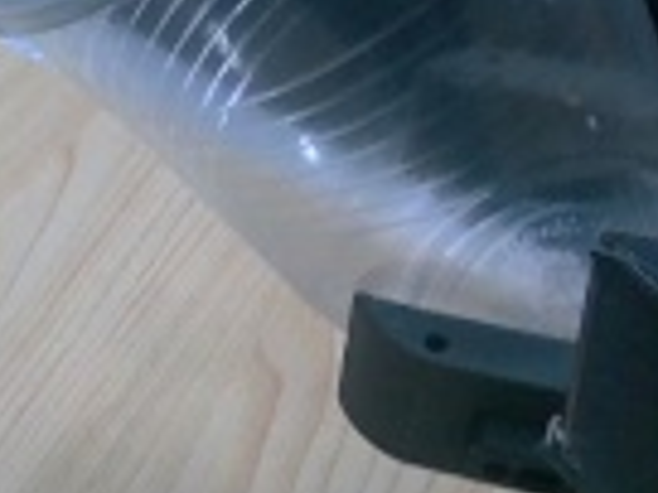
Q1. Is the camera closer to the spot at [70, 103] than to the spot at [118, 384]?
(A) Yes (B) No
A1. B

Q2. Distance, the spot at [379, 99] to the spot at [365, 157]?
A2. 0.7 cm

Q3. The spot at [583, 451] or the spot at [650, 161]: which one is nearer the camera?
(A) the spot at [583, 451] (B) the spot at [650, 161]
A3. A

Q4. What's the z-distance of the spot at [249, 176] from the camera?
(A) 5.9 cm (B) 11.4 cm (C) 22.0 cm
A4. B

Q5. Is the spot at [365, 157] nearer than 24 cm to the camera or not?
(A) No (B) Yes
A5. B

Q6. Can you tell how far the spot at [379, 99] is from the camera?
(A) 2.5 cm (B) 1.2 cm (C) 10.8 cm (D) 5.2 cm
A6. C

